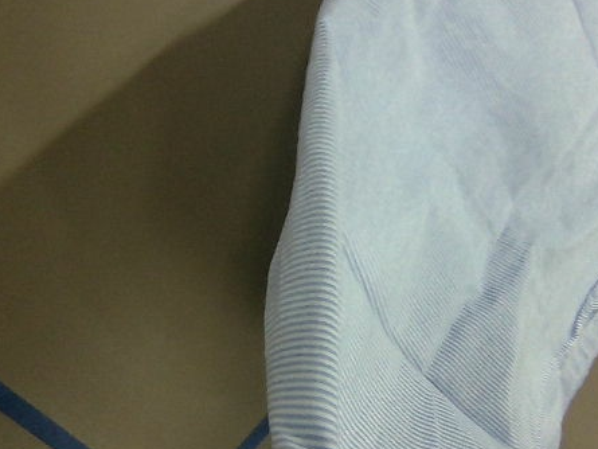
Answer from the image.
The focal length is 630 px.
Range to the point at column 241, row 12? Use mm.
309 millimeters
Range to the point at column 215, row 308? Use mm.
318 millimeters
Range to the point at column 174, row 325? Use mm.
307 millimeters
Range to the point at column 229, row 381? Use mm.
329 millimeters
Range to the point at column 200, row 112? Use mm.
302 millimeters
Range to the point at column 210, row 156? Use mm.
306 millimeters
